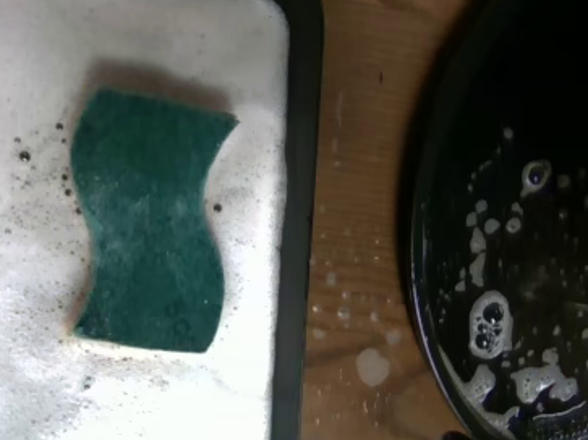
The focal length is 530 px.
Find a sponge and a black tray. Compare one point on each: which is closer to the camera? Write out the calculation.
Sponge: pixel (151, 220), depth: about 22.9 cm
Black tray: pixel (536, 224), depth: about 30.7 cm
Comparison: 22.9 < 30.7
Answer: sponge
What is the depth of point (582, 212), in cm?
31.2
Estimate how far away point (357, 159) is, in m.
0.284
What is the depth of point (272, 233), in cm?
26.5
